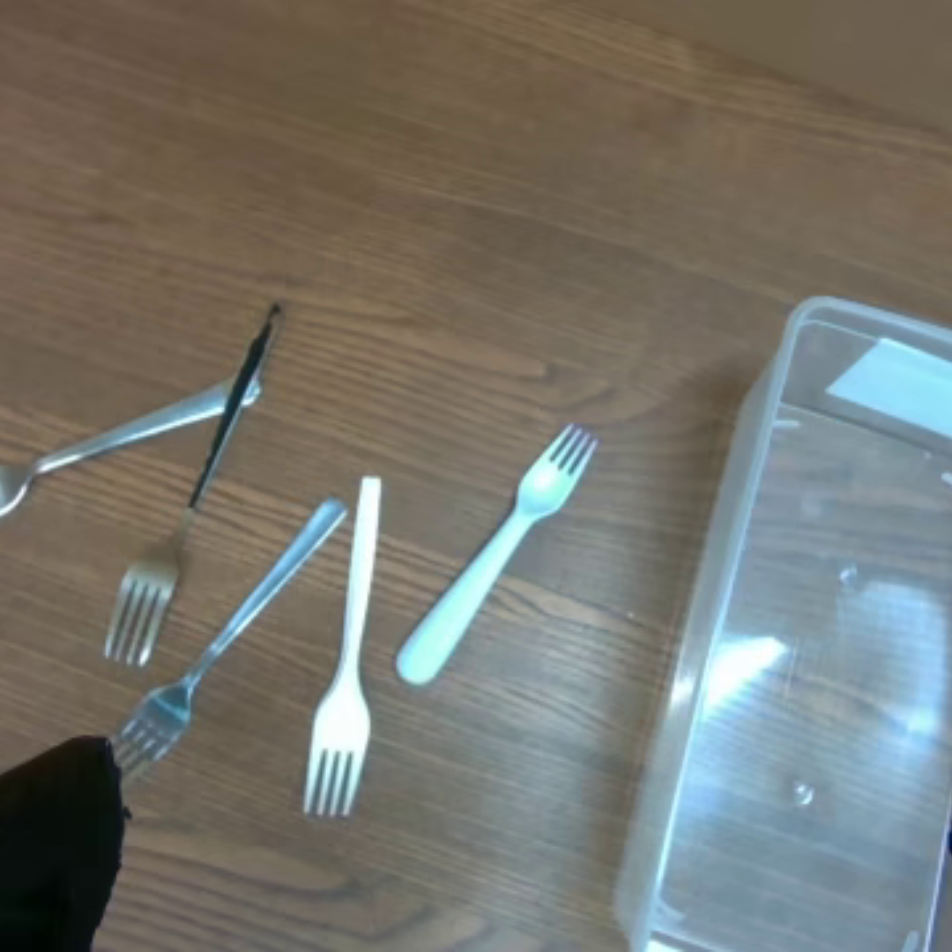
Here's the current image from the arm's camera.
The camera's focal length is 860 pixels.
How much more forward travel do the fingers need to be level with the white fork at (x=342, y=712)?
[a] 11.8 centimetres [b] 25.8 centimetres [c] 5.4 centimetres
[b]
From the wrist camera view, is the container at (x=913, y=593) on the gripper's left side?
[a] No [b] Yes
[a]
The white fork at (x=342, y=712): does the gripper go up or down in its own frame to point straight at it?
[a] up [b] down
[b]
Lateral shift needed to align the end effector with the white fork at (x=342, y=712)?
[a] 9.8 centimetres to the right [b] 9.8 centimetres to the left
[b]
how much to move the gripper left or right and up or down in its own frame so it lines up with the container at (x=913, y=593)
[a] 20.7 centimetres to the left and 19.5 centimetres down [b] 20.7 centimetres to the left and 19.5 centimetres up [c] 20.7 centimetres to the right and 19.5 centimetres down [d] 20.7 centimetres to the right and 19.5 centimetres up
[c]
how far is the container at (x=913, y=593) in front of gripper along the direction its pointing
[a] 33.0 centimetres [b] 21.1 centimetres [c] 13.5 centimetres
[a]
